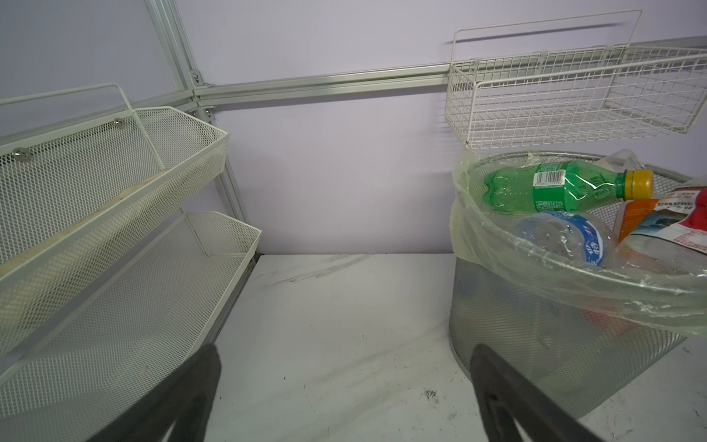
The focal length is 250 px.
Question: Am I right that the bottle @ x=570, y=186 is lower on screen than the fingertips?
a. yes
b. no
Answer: b.

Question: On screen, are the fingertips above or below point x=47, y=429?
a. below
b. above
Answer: b.

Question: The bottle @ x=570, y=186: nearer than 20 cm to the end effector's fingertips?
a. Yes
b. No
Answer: b.

